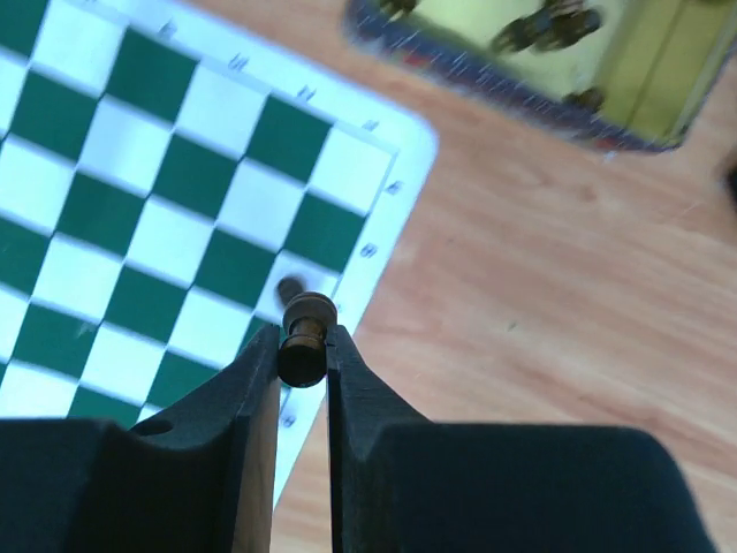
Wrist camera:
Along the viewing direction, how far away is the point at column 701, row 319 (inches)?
It's 13.0 in away.

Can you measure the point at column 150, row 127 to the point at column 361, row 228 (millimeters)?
roughly 121 mm

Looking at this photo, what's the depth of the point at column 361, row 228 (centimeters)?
Around 27.3 cm.

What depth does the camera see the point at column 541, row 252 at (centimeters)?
Close to 29.9 cm.

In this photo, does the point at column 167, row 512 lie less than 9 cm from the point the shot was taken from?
Yes.

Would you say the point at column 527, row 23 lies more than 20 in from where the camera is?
No.

